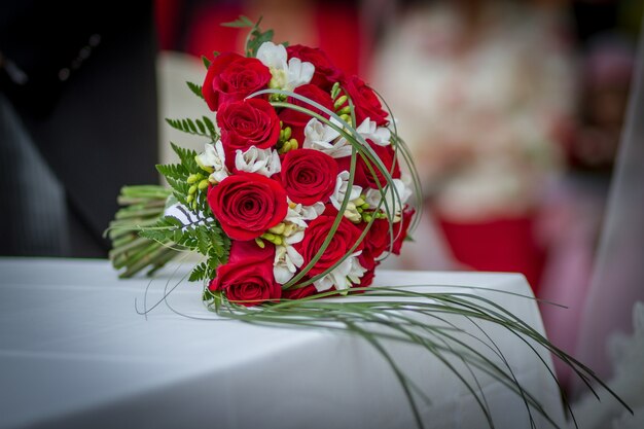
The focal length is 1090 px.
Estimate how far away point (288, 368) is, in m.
0.674
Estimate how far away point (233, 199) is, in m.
0.767
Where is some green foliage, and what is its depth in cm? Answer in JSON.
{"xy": [195, 123], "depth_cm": 88.6}
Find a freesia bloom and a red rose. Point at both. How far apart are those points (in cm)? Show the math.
Freesia bloom: at (284, 68), depth ≈ 81.2 cm
Red rose: at (247, 205), depth ≈ 77.6 cm
Difference in the image plane ≈ 10.5 cm
Depth difference = 81.2 − 77.6 = 3.6 cm
Distance = √(difference in the image plane² + depth difference²) = √(10.5² + 3.6²) = 11.1 cm
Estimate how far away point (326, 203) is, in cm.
80.7
